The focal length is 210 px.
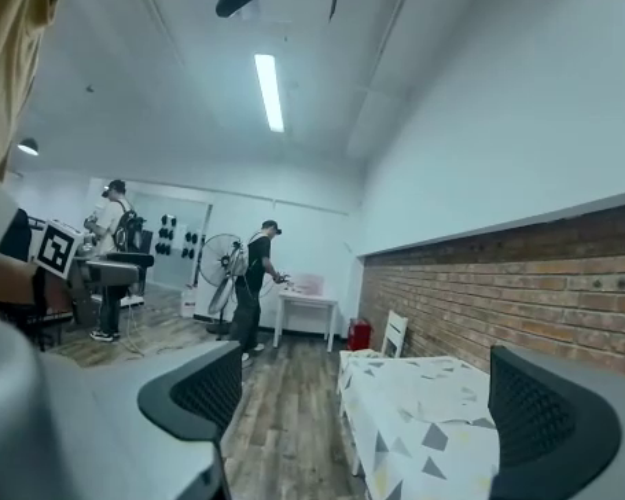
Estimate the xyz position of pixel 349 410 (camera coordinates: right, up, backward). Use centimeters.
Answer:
(10.6, -57.3, -62.6)

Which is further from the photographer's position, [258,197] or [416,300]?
[258,197]

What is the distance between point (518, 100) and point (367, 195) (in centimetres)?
249.0

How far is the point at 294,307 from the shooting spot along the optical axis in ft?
10.309

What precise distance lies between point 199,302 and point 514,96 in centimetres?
411.0

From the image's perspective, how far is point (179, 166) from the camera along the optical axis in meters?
3.382

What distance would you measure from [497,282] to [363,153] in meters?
2.872

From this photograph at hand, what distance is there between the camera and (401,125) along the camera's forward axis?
5.788ft

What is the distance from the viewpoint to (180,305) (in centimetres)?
357.6

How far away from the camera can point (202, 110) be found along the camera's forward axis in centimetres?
272.4

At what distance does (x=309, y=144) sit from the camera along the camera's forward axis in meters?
3.198

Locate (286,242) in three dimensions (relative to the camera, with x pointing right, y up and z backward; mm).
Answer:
(-406, 116, -3250)

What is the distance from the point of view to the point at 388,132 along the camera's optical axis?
223.2cm

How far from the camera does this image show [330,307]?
302.0 cm

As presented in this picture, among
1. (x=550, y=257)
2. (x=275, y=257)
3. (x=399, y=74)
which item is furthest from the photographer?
(x=275, y=257)

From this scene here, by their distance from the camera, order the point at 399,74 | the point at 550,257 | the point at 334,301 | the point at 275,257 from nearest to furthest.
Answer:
1. the point at 550,257
2. the point at 399,74
3. the point at 334,301
4. the point at 275,257

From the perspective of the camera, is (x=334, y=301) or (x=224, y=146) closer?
(x=334, y=301)

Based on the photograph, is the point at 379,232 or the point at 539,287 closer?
the point at 539,287

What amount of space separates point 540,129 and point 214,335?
354.9 centimetres

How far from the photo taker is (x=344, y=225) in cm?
323.5

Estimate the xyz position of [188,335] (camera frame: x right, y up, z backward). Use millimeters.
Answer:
(-1672, -1114, -2563)

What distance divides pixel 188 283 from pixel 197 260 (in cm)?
53.3

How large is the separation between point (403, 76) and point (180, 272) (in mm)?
4401
